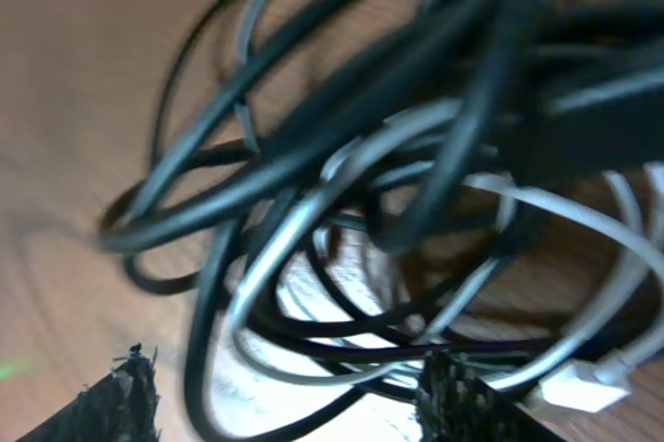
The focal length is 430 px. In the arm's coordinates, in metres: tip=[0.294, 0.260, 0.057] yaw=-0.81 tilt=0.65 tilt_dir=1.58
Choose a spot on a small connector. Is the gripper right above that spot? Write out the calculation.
Small connector: pixel (570, 392)
Going straight down, the gripper lands at: (337, 355)
Gap right in the picture ≈ 0.060 m
Gap up in the picture ≈ -0.008 m
Picture right, in the arm's axes = (cos(yaw), sin(yaw)) = (cos(-0.81), sin(-0.81)) = (0.689, -0.724)
Picture up, in the arm's axes = (-sin(yaw), cos(yaw)) = (0.724, 0.689)
Move = gap right × picture right + gap up × picture up = 0.060 × (0.689, -0.724) + (-0.008) × (0.724, 0.689) = (0.036, -0.049) m
Goal = tip + move = (0.294, 0.260) + (0.036, -0.049) = (0.330, 0.211) m
Distance to move = √(0.036² + (-0.049)²) = 0.061 m
Lined up (within 0.02 m)? 0.061 ≥ 0.02, so no
